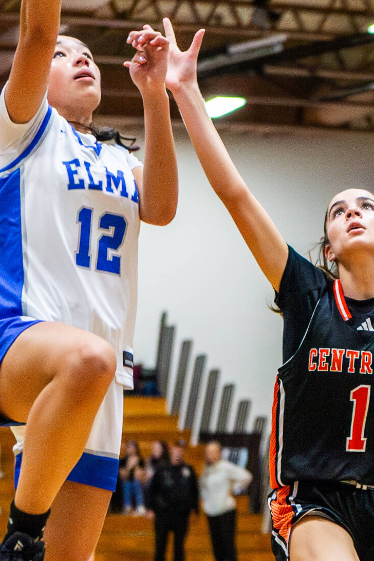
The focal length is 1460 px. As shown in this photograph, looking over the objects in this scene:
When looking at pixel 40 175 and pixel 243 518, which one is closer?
pixel 40 175

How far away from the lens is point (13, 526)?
10.3 ft

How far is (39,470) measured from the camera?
10.1 ft

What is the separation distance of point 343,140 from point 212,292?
361 centimetres

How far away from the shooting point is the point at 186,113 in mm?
4006

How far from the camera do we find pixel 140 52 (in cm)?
380

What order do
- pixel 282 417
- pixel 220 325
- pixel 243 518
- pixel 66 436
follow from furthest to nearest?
pixel 220 325, pixel 243 518, pixel 282 417, pixel 66 436

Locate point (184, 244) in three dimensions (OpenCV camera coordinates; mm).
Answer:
(-37, -594, 24230)

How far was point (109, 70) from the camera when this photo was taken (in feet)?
68.3

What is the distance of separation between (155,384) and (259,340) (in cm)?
217

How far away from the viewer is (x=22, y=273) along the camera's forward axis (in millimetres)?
3384

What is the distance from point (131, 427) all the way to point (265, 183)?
5.08 metres

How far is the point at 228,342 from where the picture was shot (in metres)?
24.2

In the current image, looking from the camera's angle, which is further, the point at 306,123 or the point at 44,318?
the point at 306,123

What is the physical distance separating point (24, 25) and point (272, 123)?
20399mm

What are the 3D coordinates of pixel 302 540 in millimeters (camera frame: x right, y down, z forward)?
(290, 656, 3673)

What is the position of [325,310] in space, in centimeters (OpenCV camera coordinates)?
(37, 8, 394)

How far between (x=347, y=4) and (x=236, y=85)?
2.09m

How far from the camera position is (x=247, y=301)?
80.2ft

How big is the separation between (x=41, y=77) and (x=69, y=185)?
26cm

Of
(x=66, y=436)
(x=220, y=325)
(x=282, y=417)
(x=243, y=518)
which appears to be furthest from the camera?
(x=220, y=325)

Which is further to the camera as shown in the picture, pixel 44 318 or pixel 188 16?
pixel 188 16

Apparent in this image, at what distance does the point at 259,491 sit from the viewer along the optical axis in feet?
71.4
